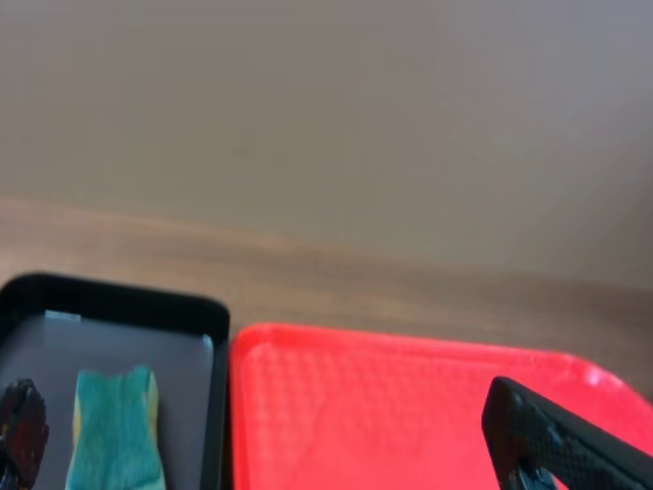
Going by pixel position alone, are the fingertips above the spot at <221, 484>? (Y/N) Y.
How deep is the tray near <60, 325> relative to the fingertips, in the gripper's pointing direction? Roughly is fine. Looks like 24 cm.
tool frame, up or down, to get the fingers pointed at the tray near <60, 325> You'd move down.
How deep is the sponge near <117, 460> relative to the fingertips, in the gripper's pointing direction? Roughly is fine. Looks like 10 cm.
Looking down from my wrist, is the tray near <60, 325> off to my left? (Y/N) Y.
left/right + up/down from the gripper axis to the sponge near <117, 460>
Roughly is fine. Shift 8 cm left and 15 cm down.
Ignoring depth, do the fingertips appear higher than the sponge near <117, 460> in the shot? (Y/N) Y.
